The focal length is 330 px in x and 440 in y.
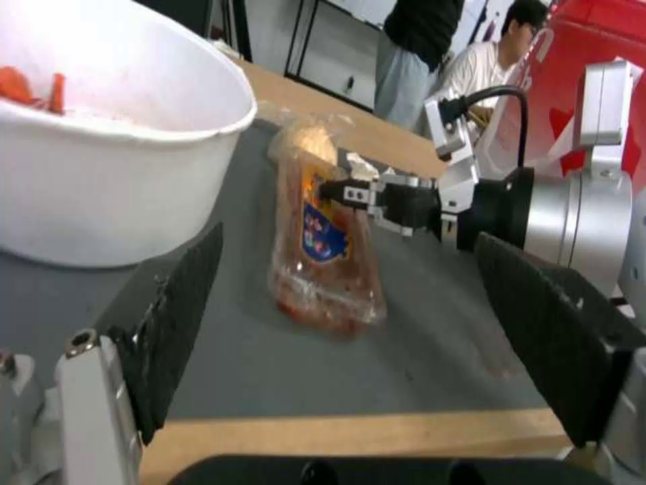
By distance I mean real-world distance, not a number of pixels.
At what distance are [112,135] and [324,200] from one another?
20.6cm

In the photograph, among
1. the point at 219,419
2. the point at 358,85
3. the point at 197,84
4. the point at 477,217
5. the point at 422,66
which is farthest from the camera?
the point at 358,85

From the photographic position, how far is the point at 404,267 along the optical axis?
38.9cm

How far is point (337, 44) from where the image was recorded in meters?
2.715

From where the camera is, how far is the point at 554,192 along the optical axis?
0.233 meters

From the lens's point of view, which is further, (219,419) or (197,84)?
(197,84)

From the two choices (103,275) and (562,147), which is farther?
(562,147)

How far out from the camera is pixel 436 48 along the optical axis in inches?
58.40

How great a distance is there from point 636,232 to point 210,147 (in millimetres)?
290

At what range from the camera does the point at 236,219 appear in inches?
12.93

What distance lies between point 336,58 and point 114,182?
9.281 ft

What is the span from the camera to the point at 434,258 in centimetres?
43.7

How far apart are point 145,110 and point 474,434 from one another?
1.287ft

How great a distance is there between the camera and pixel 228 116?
305 mm

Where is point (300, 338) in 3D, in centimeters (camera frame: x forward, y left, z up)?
(26.2, 1.8, -5.8)

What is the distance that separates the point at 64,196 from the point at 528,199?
1.000 ft

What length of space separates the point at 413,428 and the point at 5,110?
0.279 metres

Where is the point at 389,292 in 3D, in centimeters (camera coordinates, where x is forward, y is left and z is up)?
(34.4, -7.0, -4.0)

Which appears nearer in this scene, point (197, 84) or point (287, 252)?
point (287, 252)

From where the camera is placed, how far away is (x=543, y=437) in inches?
11.78

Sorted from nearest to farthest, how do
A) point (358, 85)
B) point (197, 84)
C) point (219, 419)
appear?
point (219, 419) → point (197, 84) → point (358, 85)

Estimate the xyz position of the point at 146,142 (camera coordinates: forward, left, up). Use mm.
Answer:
(184, 100, 43)

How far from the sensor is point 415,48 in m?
1.459
